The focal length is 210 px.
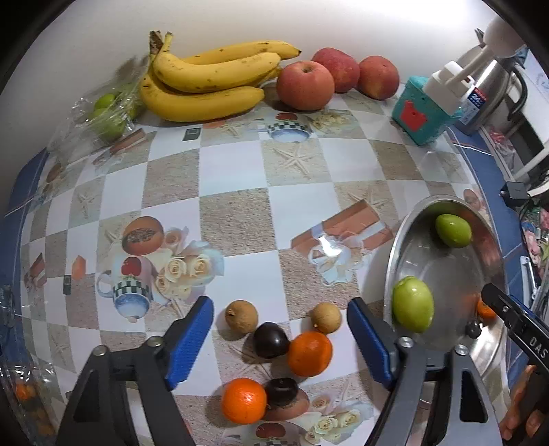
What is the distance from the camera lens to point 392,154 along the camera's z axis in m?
0.221

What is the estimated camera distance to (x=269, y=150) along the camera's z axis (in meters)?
0.208

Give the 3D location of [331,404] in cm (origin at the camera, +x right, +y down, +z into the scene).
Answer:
(4.8, 14.7, 14.4)

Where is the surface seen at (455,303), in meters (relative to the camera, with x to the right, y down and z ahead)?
(0.208, 0.073, 0.175)

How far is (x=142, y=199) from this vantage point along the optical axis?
186 millimetres

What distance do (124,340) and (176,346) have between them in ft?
0.476

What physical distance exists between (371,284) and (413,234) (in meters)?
0.070

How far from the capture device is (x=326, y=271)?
178mm

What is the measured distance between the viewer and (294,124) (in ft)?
0.728

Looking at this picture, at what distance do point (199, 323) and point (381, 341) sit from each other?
82 millimetres

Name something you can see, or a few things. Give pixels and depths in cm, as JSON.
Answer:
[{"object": "teal box", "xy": [422, 117], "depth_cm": 19.6}, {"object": "dark plum-ish fruit", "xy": [270, 340], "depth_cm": 13.9}]

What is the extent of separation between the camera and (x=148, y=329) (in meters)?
0.154

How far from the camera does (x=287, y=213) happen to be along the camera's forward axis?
0.190 m

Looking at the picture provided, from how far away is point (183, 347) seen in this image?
0.230 ft

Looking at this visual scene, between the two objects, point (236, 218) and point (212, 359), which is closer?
point (212, 359)

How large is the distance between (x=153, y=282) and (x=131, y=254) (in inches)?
1.57

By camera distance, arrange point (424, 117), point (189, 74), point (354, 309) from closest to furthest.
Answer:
point (354, 309) < point (189, 74) < point (424, 117)
